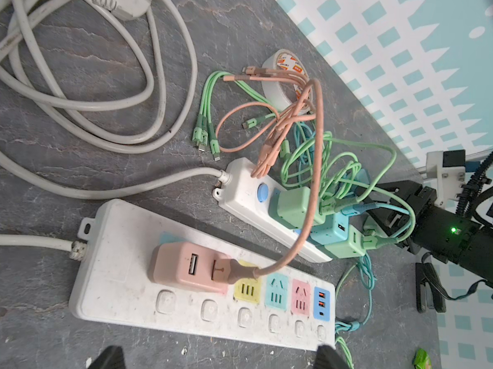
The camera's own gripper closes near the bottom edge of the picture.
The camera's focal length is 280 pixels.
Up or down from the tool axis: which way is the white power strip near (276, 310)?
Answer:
It's down in the gripper's frame.
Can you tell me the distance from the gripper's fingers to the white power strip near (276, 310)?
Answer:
The gap is 0.200 meters.
